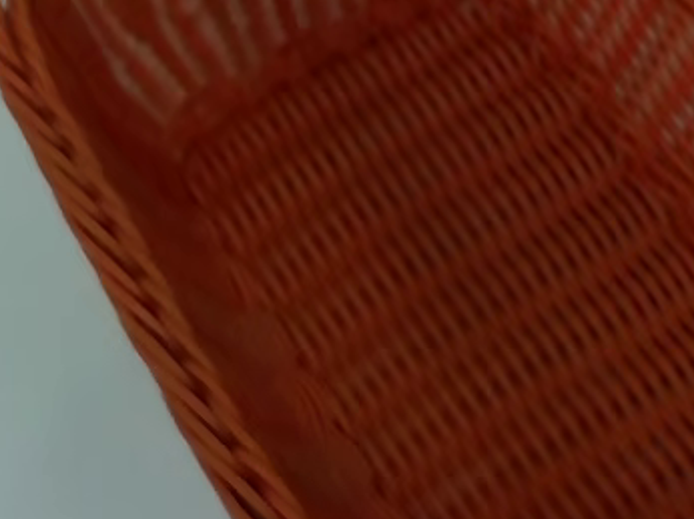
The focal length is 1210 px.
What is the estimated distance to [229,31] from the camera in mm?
402

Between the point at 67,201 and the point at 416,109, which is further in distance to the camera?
the point at 416,109

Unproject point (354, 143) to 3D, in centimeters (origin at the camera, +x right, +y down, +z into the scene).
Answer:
(0.2, -3.8, 40.1)

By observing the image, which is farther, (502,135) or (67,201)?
(502,135)

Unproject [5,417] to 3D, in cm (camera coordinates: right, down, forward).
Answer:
(-10.5, 4.9, 36.6)

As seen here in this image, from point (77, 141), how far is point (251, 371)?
83 mm

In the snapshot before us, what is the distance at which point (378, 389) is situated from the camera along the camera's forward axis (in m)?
0.363

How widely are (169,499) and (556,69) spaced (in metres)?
0.188

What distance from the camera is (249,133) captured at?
40.2cm

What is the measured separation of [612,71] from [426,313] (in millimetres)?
100

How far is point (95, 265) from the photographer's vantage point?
310 mm

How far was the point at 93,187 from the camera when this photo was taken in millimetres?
318

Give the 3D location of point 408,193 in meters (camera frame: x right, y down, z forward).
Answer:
(0.019, -0.021, 0.392)

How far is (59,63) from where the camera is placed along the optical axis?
355 millimetres

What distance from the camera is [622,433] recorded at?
356 mm

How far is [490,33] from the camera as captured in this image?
0.418 m

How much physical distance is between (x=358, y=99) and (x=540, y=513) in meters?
0.149

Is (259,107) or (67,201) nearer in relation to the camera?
(67,201)

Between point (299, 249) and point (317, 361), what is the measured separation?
39mm

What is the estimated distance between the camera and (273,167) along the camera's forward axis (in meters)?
0.397

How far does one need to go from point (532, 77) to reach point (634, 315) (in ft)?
0.292
